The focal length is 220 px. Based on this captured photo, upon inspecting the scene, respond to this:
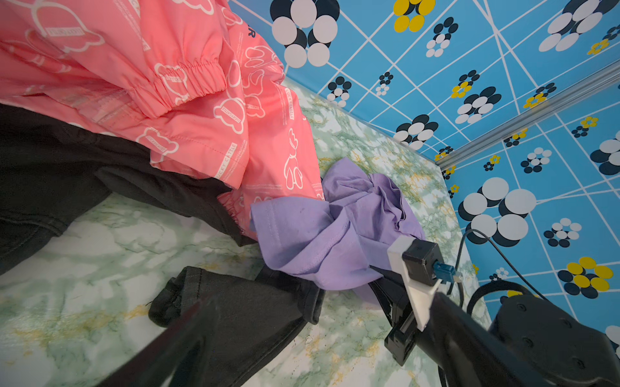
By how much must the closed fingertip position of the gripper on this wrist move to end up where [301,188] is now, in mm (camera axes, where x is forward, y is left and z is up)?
(173, 25, 42)

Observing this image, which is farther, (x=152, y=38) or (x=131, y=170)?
(x=131, y=170)

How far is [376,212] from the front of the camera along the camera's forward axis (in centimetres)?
45.8

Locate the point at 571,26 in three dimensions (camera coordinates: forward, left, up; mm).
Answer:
(503, -583, 338)

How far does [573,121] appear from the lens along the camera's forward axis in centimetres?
63.6

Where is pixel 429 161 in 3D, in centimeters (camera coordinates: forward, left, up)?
(85.1, -41.9, 6.7)

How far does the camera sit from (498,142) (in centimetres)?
78.3

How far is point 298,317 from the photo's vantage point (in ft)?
0.951

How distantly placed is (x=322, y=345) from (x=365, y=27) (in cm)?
59.2

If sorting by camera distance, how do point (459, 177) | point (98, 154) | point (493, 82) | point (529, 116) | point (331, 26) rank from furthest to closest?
point (459, 177) → point (529, 116) → point (493, 82) → point (331, 26) → point (98, 154)

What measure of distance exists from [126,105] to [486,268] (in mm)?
957

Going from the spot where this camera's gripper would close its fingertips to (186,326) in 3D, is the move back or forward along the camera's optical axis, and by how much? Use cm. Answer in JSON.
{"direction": "back", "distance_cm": 2.1}

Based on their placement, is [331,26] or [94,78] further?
[331,26]

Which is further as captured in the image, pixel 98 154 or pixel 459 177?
pixel 459 177

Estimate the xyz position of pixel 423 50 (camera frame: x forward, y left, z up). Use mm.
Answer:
(542, -251, 304)

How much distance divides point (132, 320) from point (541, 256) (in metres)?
0.926

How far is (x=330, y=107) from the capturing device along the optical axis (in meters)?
0.600

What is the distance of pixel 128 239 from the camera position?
24.8 cm

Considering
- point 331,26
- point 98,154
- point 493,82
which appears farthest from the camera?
point 493,82

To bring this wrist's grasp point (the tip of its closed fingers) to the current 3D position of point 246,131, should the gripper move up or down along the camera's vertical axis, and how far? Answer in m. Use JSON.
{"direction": "up", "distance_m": 0.098}

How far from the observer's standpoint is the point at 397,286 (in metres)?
0.264

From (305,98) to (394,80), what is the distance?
258 millimetres

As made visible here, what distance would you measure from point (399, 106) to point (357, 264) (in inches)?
22.07

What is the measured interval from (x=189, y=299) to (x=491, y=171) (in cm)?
94.7

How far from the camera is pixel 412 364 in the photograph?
0.408 meters

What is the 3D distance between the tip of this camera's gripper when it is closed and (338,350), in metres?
0.315

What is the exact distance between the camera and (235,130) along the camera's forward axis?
0.710 feet
